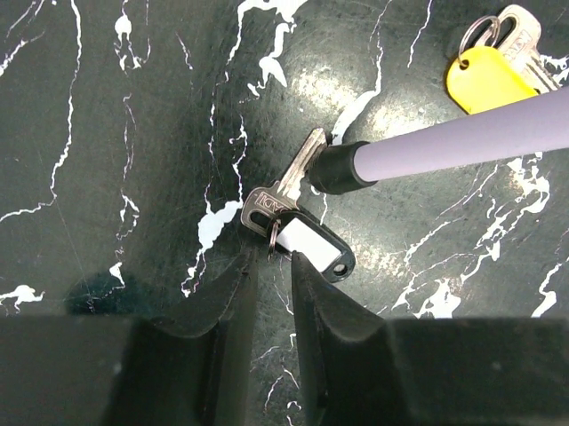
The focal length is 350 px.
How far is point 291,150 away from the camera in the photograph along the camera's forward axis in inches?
5.84

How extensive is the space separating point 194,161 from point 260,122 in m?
0.033

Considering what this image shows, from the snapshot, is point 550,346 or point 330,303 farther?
point 330,303

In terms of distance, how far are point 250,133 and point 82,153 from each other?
0.071 m

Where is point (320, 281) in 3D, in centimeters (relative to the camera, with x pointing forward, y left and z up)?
(10.4, -1.3, -2.0)

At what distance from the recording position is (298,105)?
142 millimetres

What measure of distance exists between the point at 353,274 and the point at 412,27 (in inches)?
4.33

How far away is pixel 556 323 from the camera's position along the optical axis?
0.034 metres

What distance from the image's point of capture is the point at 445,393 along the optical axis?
30 millimetres

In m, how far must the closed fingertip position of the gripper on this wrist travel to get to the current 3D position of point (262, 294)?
0.032

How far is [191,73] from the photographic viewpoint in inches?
5.36

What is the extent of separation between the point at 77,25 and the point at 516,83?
17.1 cm

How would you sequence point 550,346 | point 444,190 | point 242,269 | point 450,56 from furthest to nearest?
point 444,190, point 450,56, point 242,269, point 550,346

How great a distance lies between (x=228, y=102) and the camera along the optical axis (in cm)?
14.0

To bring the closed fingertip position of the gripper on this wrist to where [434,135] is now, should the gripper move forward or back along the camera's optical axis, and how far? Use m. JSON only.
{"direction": "back", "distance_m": 0.052}

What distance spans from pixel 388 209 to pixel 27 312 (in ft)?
0.598

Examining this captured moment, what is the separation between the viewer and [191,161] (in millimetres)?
148

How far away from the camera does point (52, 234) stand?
0.157 m

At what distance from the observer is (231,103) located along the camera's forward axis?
14.1 centimetres

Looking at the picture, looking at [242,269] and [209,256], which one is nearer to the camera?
[242,269]

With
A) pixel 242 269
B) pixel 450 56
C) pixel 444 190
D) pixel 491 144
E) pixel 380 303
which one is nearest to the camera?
pixel 491 144

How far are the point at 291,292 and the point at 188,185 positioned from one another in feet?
0.235

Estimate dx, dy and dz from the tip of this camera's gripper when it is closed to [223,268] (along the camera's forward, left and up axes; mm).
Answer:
(17, 24, -7)

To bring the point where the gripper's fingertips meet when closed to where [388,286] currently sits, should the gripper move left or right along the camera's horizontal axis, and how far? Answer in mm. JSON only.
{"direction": "right", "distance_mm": 57}

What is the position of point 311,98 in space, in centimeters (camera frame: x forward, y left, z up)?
(14.1, -1.4, 4.8)

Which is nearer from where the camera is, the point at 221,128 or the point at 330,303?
the point at 330,303

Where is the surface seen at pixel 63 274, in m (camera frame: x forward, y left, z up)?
(0.164, 0.102, -0.028)
